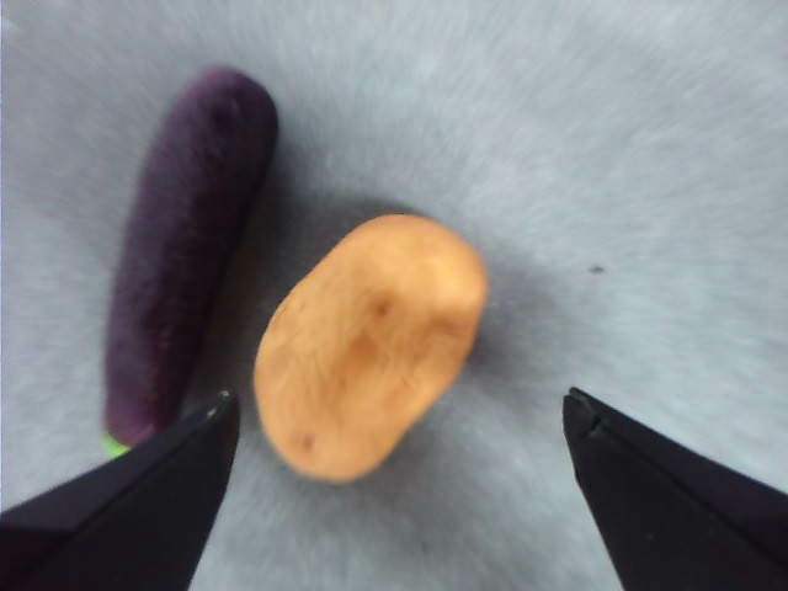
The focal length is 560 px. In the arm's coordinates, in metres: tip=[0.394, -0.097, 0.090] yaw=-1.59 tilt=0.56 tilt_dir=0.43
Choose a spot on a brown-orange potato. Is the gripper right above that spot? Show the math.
Brown-orange potato: pixel (368, 345)
Going straight down, the gripper lands at: (463, 396)
Offset right in the image ≈ -0.018 m
Offset up in the image ≈ 0.017 m
Image right, in the arm's axes = (cos(yaw), sin(yaw)) = (cos(-1.59), sin(-1.59)) = (-0.019, -1.000)
Image up, in the arm's axes = (-sin(yaw), cos(yaw)) = (1.000, -0.019)
Move = offset right * image right + offset up * image up = -0.018 * (-0.019, -1.000) + 0.017 * (1.000, -0.019) = (0.017, 0.018) m
New position = tip + move = (0.394, -0.097) + (0.017, 0.018) = (0.411, -0.079) m
Length of the move = sqrt(0.017^2 + 0.018^2) = 0.025 m
Lined up (within 0.02 m)? 0.025 >= 0.02, so no
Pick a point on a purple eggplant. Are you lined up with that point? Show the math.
Purple eggplant: pixel (186, 245)
Going straight down, the gripper lands at: (463, 396)
Offset right in the image ≈ -0.096 m
Offset up in the image ≈ 0.057 m
Image right, in the arm's axes = (cos(yaw), sin(yaw)) = (cos(-1.59), sin(-1.59)) = (-0.019, -1.000)
Image up, in the arm's axes = (-sin(yaw), cos(yaw)) = (1.000, -0.019)
Move = offset right * image right + offset up * image up = -0.096 * (-0.019, -1.000) + 0.057 * (1.000, -0.019) = (0.059, 0.095) m
New position = tip + move = (0.394, -0.097) + (0.059, 0.095) = (0.453, -0.002) m
Length of the move = sqrt(0.059^2 + 0.095^2) = 0.112 m
Lined up (within 0.02 m)? 0.112 >= 0.02, so no
